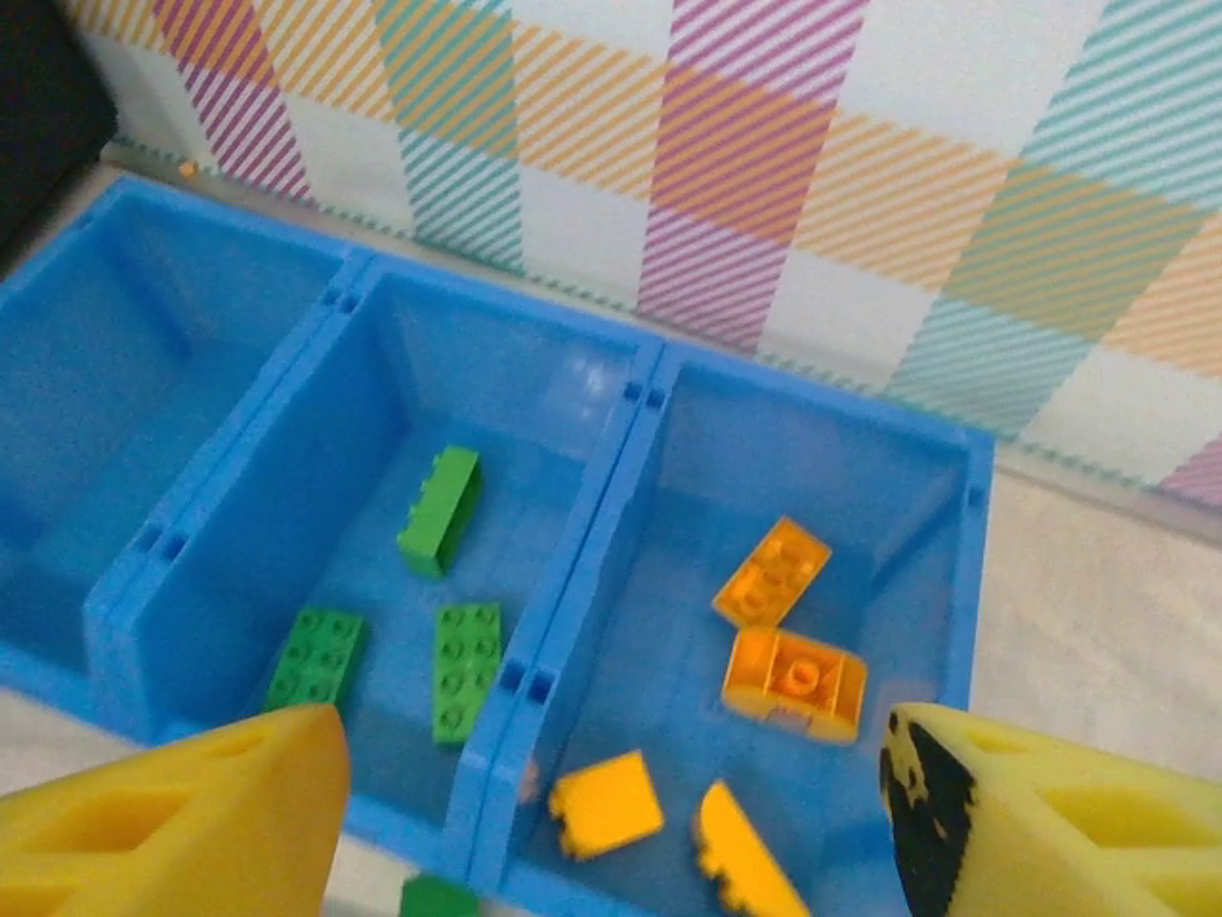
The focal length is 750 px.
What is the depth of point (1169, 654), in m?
0.40
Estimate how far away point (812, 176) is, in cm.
39.6
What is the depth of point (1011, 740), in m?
0.08
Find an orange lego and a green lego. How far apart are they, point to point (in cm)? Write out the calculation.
Orange lego: at (766, 587), depth ≈ 38.2 cm
Green lego: at (440, 516), depth ≈ 38.5 cm
Difference across the image ≈ 17.1 cm
Depth difference = 38.5 - 38.2 = 0.3 cm
Distance = sqrt(difference across the image^2 + depth difference^2) = sqrt(17.1^2 + 0.3^2) = 17.1 cm
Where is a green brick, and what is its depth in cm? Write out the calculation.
Location: (325, 648)
Opposite edges: (282, 653), (353, 677)
Apparent size = sqrt((353 - 282)^2 + (677 - 653)^2) = 75 px
Physical size ≈ 3.5 cm
Depth = focal length * physical size / apparent size = 750 * 3.5 / 75 = 35.0 cm
